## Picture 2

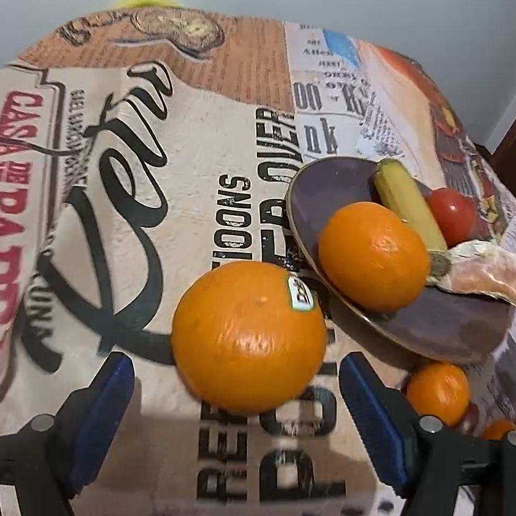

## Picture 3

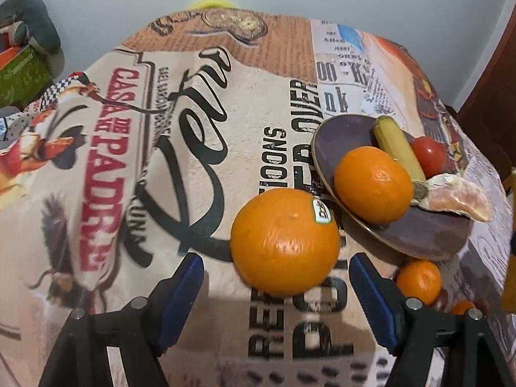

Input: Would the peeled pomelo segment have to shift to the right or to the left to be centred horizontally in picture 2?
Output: left
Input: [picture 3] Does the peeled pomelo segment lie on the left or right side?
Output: right
